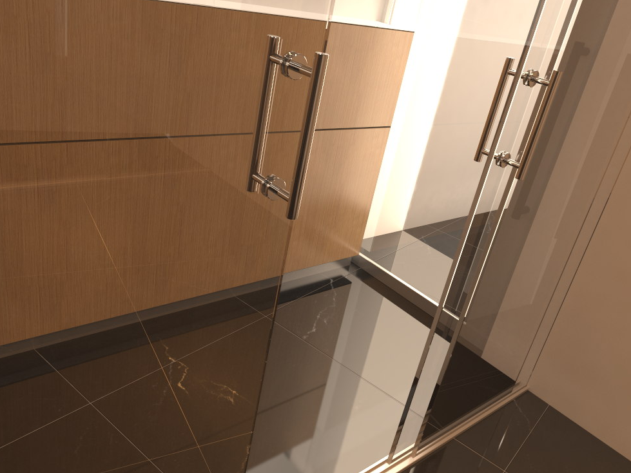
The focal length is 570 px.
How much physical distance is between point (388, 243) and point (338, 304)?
1.72 ft

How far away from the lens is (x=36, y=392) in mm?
1000

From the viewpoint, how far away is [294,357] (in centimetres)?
270

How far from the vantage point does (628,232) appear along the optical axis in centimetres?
236

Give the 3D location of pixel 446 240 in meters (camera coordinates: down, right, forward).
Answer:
(0.02, 0.72, 3.13)

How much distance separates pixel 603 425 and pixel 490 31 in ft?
6.22

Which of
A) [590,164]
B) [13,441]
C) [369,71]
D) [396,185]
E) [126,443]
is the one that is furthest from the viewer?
[396,185]

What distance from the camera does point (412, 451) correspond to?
226 centimetres

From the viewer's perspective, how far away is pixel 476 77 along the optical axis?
2845 mm

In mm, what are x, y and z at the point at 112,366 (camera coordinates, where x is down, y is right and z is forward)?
(247, -386, 1085)

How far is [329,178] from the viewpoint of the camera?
10.1ft

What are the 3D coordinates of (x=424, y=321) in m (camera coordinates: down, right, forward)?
(0.48, 0.61, 3.22)

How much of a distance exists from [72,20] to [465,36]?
2.45 meters

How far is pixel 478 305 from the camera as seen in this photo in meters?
2.00

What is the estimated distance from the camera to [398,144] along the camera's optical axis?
3.28m

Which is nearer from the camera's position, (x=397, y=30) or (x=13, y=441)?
(x=13, y=441)

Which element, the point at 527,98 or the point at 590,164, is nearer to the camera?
the point at 527,98

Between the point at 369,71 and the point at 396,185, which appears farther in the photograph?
the point at 396,185

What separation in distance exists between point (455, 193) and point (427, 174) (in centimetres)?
20

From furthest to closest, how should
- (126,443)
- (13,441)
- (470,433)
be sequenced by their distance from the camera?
(470,433) > (126,443) > (13,441)

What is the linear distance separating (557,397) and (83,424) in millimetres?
2299

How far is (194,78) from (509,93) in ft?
3.33

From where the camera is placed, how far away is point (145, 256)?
102cm
